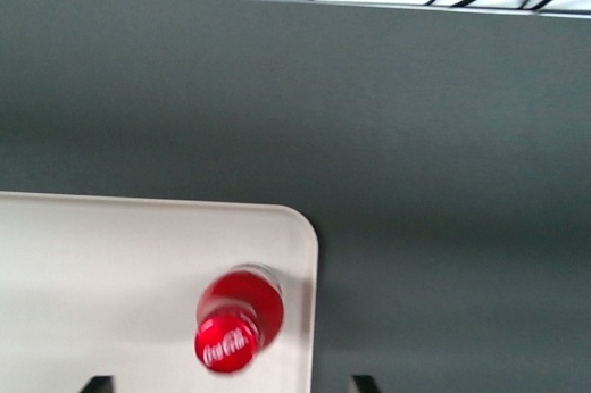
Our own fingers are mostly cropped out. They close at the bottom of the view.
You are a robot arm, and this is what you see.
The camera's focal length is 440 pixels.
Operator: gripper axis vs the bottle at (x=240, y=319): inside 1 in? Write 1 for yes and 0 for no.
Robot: 1
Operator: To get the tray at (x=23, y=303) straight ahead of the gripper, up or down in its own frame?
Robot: It's down in the gripper's frame.
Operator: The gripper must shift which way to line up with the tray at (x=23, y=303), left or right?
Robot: Pretty sure it's left.
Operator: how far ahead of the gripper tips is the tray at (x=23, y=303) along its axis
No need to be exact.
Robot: 21 cm in the pointing direction.
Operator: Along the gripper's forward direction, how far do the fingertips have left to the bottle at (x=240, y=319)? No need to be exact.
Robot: 3 cm from the fingertips.
